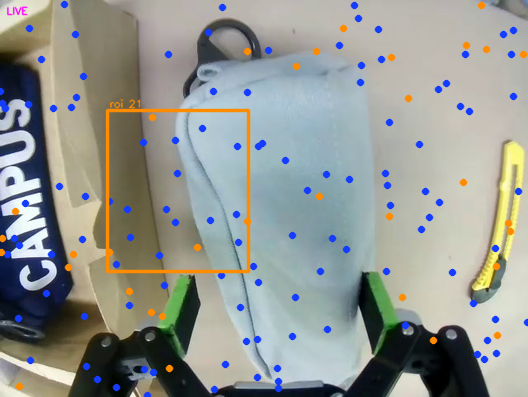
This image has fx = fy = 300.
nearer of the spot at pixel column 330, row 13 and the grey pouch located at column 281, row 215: the grey pouch located at column 281, row 215
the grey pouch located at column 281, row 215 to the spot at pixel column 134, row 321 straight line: 113 mm
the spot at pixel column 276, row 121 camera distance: 110 mm
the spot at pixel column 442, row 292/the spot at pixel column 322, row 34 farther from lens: the spot at pixel column 442, row 292
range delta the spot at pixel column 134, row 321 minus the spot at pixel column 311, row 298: 21 mm
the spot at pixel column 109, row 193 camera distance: 138 mm
